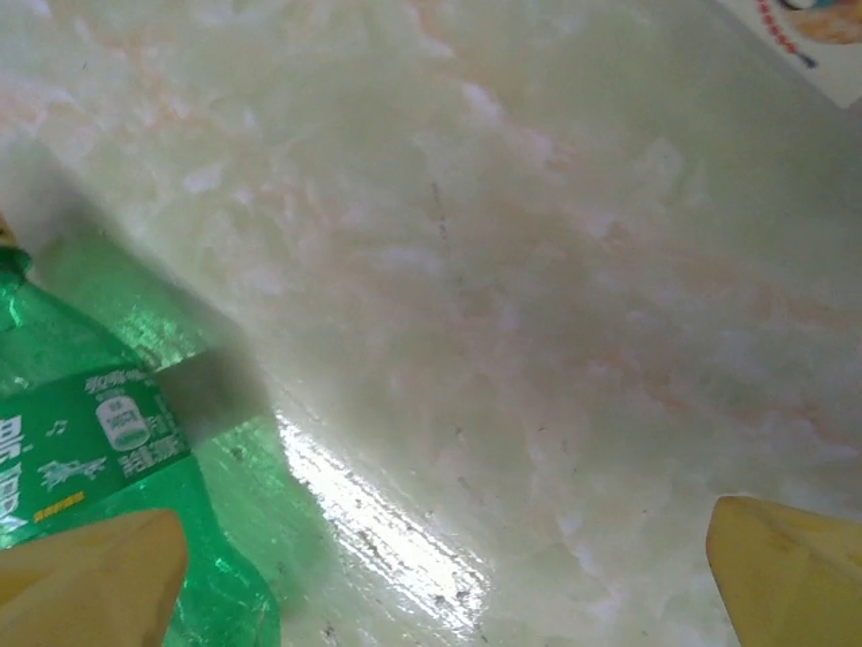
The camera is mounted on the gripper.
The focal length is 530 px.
Input: If the items were listed from top to bottom as they appear in the image, would the green bottle @ (x=94, y=448) come before the yellow cap @ (x=7, y=239)?
Output: no
Input: Scanning the photo from top to bottom, do you reach the green bottle @ (x=94, y=448) before the yellow cap @ (x=7, y=239)?
Output: no
Input: Taking rightward in the camera view as positive, is the sideways position of the green bottle @ (x=94, y=448) minus that of the gripper positive or negative?
Output: negative
